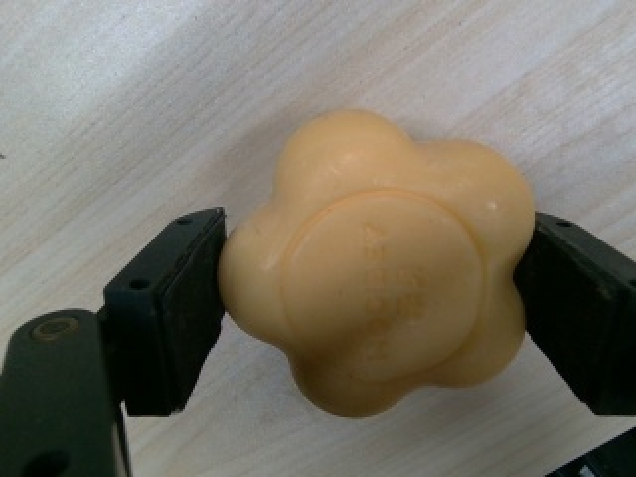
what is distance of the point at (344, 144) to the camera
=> approx. 73 mm
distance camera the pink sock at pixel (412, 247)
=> I don't see any pink sock in this image.
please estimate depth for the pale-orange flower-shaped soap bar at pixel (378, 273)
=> approx. 73 mm
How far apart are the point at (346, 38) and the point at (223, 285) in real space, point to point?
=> approx. 63 mm
